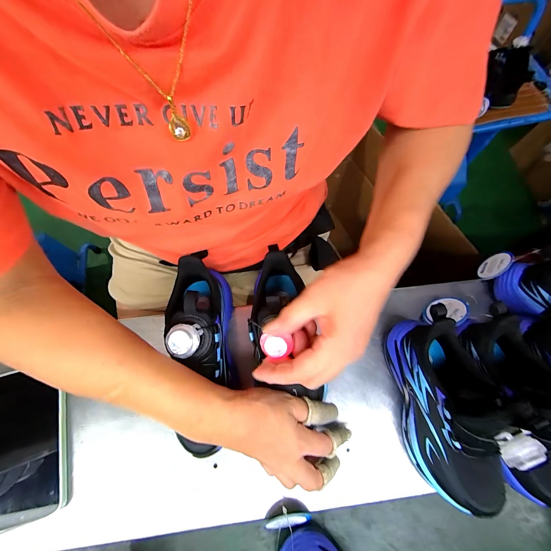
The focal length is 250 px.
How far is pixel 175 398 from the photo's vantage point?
20.1cm

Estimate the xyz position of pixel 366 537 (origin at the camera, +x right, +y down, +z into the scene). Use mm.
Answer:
(102, 295, 282)

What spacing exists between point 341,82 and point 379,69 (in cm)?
2.2

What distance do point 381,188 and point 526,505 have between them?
0.397 metres

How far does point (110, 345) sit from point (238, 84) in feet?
0.655

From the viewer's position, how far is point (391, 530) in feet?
0.938

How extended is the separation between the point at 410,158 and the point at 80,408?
45.0 cm

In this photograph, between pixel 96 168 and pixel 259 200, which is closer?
pixel 96 168

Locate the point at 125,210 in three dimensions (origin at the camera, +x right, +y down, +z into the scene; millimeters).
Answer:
(-105, -46, 175)

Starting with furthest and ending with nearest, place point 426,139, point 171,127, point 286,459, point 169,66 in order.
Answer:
point 286,459, point 426,139, point 171,127, point 169,66

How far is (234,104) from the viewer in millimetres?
135

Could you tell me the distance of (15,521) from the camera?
0.262 meters

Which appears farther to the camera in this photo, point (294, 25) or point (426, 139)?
point (426, 139)

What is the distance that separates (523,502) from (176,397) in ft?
1.336

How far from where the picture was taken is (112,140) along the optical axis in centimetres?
14.4

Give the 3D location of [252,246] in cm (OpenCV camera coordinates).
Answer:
(-3.1, -3.9, 33.5)

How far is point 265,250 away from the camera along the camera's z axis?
35.2 centimetres

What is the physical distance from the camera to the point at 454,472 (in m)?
0.253

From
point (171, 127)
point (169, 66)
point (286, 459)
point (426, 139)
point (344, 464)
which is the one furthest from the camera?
point (344, 464)

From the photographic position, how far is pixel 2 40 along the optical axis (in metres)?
0.099

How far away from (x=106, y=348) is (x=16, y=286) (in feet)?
0.245

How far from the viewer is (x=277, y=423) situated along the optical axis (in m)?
0.225

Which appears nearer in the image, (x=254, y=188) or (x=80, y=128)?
(x=80, y=128)
